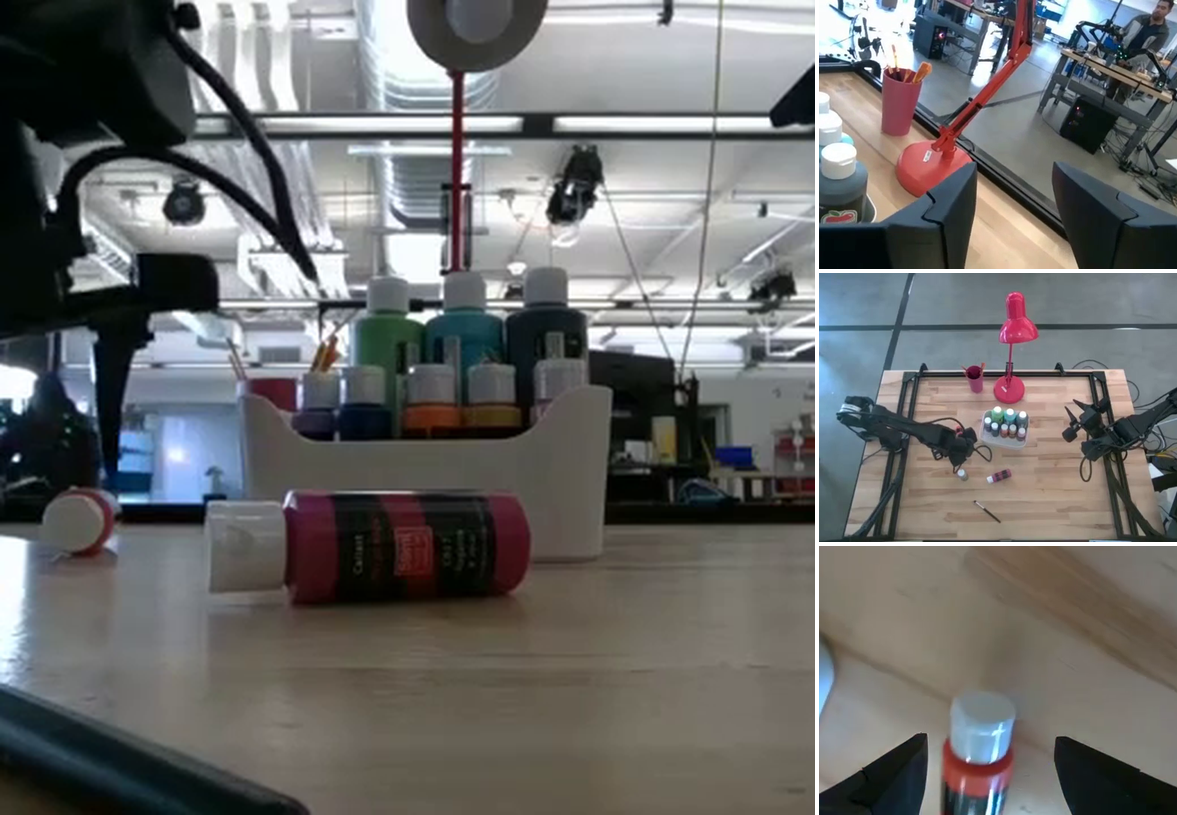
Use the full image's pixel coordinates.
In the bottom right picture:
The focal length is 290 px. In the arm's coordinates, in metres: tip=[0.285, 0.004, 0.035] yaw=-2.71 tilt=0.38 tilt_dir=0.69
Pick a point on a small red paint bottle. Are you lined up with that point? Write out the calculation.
Small red paint bottle: pixel (977, 774)
Spot straight below the gripper: (995, 741)
Gap right in the picture ≈ -0.006 m
Gap up in the picture ≈ -0.016 m
Picture right, in the arm's axes = (cos(yaw), sin(yaw)) = (cos(-2.71), sin(-2.71)) = (-0.908, -0.418)
Picture up, in the arm's axes = (-sin(yaw), cos(yaw)) = (0.418, -0.908)
Move = gap right · picture right + gap up · picture up = -0.006 · (-0.908, -0.418) + (-0.016) · (0.418, -0.908) = (-0.001, 0.017) m
Goal = tip + move = (0.285, 0.004) + (-0.001, 0.017) = (0.284, 0.021) m
Distance to move = √((-0.001)² + 0.017²) = 0.017 m
Lined up (within 0.02 m)? 0.017 < 0.02, so yes
